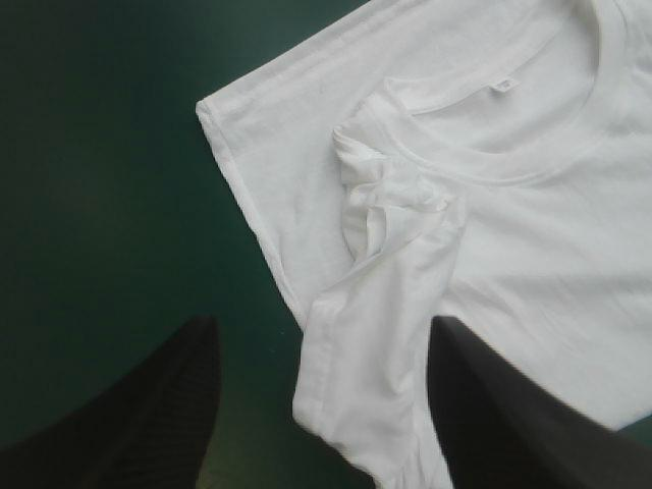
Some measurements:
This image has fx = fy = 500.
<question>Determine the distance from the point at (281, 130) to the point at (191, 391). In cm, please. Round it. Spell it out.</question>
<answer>twenty-nine centimetres</answer>
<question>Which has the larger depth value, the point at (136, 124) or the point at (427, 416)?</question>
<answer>the point at (136, 124)</answer>
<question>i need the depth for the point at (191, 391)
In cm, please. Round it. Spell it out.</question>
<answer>ten centimetres</answer>
